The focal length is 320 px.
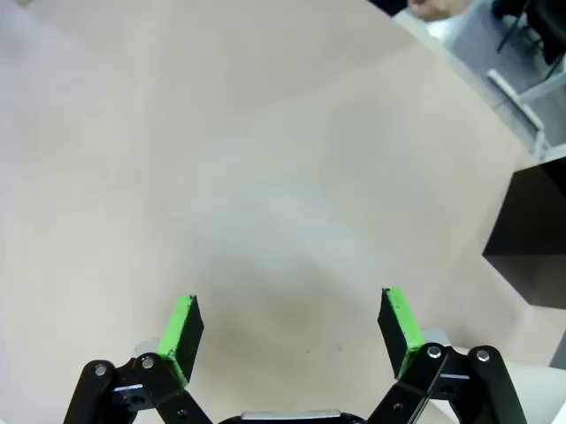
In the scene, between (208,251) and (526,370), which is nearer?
(208,251)

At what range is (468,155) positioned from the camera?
29.0cm

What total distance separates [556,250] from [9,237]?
466 mm

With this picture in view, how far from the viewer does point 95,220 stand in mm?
232

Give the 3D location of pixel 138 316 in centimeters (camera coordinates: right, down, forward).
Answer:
(-11.5, 7.7, 23.0)

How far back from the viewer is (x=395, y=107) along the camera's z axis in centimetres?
28.1

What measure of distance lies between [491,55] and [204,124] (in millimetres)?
1796

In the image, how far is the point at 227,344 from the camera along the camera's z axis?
0.239m

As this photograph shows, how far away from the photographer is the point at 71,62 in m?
0.237

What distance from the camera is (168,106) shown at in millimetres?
249

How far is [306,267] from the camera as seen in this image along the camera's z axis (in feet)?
0.833

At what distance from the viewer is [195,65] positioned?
0.837ft

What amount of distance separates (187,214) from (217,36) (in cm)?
16.7

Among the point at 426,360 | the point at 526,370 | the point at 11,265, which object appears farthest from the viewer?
the point at 526,370

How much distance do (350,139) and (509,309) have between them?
0.256 meters

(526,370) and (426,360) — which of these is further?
(526,370)

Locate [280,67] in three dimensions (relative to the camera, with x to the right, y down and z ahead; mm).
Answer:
(-2, -136, 267)

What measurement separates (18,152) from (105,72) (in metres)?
0.113

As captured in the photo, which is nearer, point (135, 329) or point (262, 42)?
point (135, 329)

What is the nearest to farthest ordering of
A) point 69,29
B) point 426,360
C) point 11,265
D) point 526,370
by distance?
point 426,360 < point 11,265 < point 69,29 < point 526,370

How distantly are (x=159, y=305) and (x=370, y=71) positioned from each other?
28.1cm

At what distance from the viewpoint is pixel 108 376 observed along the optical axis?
8.8 centimetres

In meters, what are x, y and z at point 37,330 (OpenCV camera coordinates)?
(-0.217, 0.098, 0.213)
